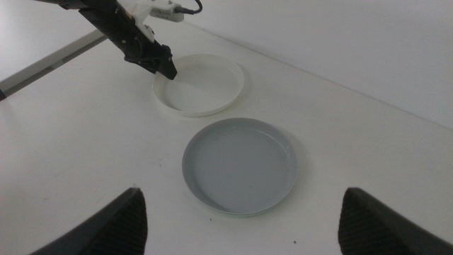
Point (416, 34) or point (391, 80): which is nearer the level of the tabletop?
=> point (391, 80)
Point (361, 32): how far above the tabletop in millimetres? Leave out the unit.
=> 123
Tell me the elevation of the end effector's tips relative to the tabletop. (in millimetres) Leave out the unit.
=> 322
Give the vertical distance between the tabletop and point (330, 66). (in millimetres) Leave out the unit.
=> 35
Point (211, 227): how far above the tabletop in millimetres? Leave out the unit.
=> 0
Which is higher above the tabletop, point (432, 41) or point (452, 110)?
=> point (432, 41)
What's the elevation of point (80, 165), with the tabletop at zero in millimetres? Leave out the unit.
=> 0
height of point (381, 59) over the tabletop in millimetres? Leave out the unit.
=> 87
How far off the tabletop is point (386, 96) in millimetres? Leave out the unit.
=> 17
